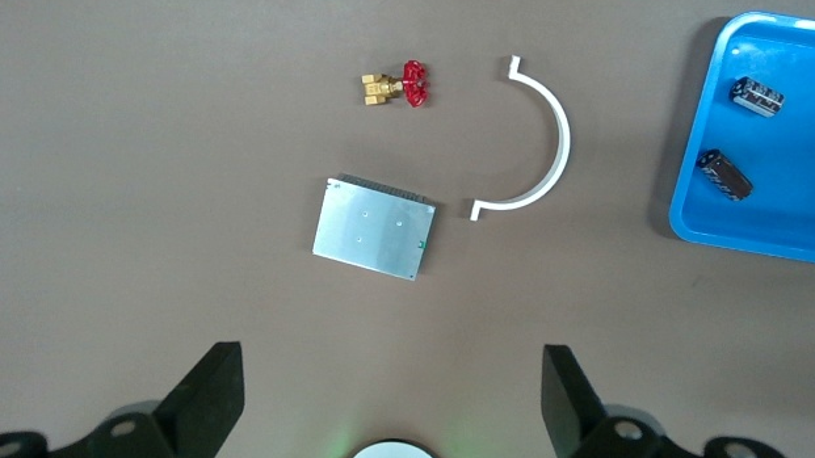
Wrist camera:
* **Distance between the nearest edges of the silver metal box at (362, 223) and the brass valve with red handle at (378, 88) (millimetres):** 86 mm
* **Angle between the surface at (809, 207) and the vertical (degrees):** 89 deg
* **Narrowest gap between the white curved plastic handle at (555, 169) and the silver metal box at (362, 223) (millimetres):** 43 mm
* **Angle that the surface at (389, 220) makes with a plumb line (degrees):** 89 deg
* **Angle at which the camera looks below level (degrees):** 71 deg
